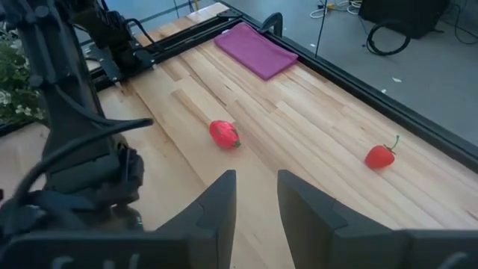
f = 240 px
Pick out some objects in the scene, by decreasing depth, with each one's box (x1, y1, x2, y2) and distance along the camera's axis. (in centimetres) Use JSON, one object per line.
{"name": "purple cloth", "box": [214, 22, 298, 80], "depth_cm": 69.0}
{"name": "red strawberry", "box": [209, 120, 240, 149], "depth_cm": 46.0}
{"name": "red strawberry", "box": [364, 135, 400, 169], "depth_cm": 42.5}

